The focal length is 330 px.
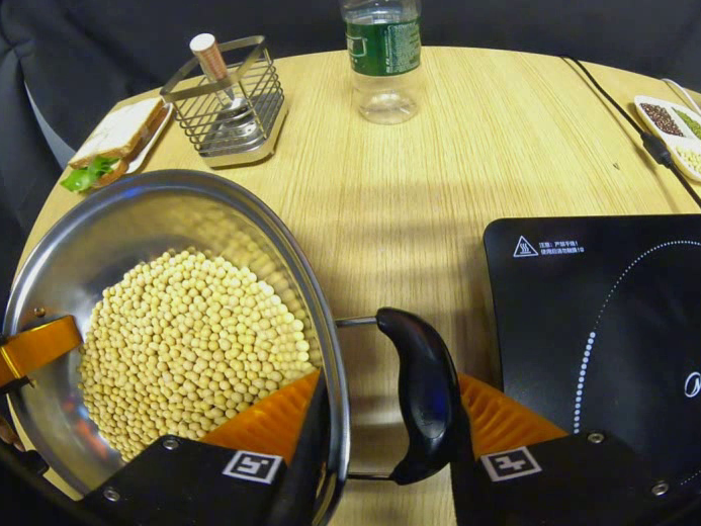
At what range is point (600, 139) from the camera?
9.37 inches

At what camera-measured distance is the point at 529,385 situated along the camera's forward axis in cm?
13.3

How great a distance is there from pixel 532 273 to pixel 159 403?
0.26 meters

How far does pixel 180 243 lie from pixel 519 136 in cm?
31.0

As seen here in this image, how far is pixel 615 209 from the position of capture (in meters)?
0.20

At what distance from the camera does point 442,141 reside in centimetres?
26.1

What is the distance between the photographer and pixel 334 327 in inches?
4.89

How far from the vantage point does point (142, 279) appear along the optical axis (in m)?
0.21

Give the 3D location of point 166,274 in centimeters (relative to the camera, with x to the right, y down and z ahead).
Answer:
(-13.9, 1.3, 21.7)

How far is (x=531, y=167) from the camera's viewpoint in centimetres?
23.6

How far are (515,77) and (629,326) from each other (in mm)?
348

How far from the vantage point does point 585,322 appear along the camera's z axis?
138 millimetres

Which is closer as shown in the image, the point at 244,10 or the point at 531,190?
the point at 531,190

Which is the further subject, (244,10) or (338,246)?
(244,10)

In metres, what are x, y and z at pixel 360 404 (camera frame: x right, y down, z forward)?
(0.004, 0.097, 0.180)

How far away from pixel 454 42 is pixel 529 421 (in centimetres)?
52.6

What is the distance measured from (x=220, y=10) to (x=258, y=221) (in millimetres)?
470

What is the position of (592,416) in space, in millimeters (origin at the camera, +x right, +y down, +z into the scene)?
(123, 98, 117)

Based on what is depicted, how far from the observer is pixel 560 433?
0.254 feet

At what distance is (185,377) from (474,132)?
32.8 cm
